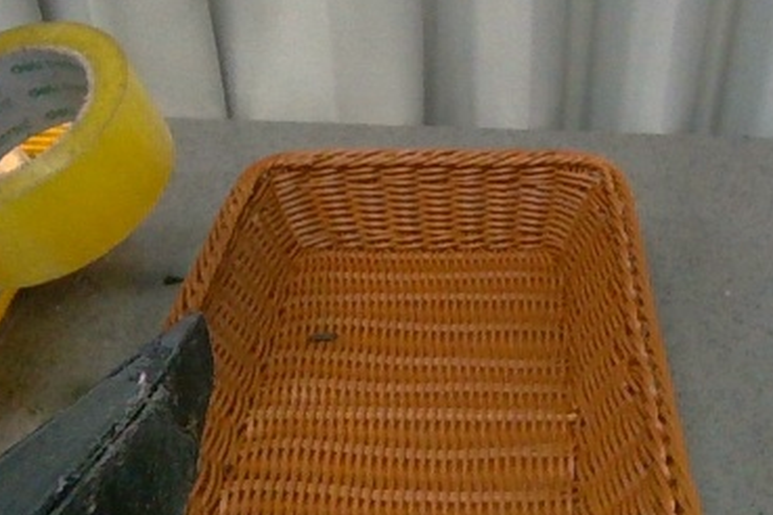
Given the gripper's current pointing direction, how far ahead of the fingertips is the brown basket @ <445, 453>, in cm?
~20 cm
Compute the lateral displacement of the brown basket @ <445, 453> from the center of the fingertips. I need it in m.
left 0.02 m
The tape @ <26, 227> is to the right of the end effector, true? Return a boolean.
false
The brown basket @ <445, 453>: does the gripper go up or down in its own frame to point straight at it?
down
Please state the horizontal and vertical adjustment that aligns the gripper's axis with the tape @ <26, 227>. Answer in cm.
left 19 cm / down 12 cm
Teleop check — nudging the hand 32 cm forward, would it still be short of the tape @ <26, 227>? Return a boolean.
false
